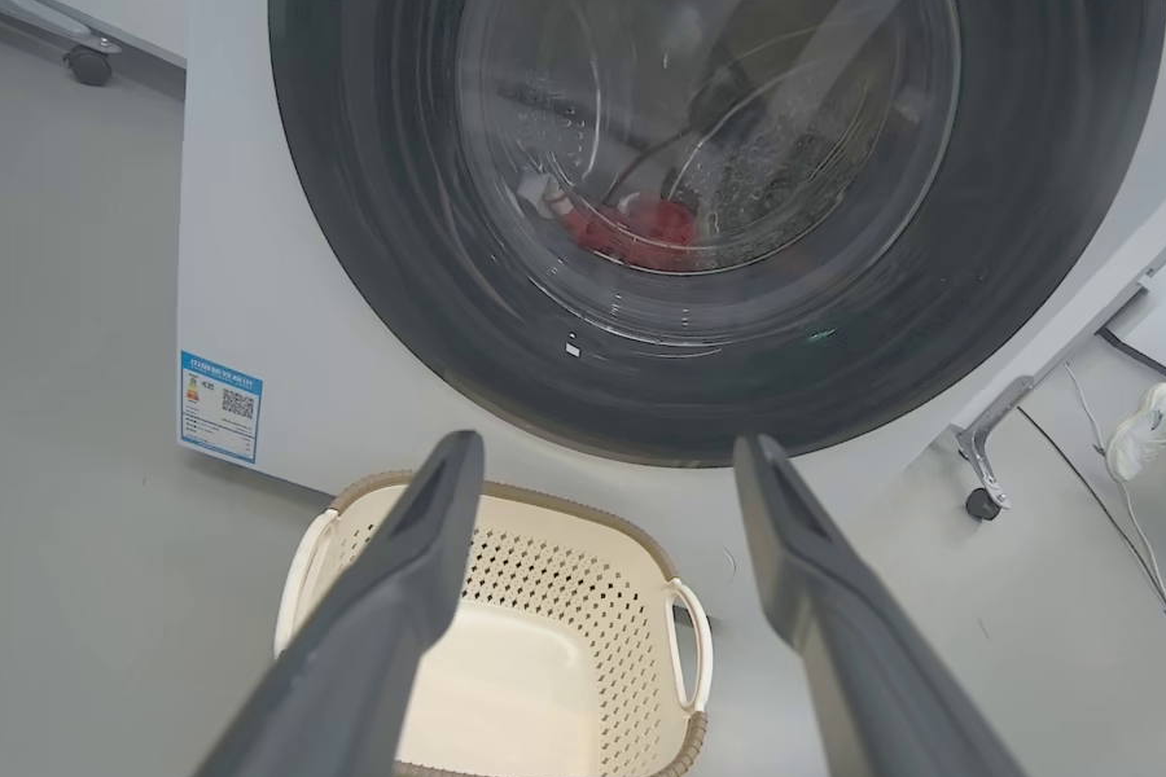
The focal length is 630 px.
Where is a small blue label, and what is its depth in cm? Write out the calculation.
Pixel: (219, 389)
Edge pixels: (180, 403), (259, 411)
Size in the image = sqrt((259 - 180)^2 + (411 - 403)^2) = 79 px
Actual size: about 6.5 cm
Depth = focal length * actual size / size in the image = 630 * 6.5 / 79 = 51.8 cm
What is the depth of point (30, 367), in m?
0.56
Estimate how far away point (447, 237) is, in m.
0.39
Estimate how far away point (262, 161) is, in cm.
38.1
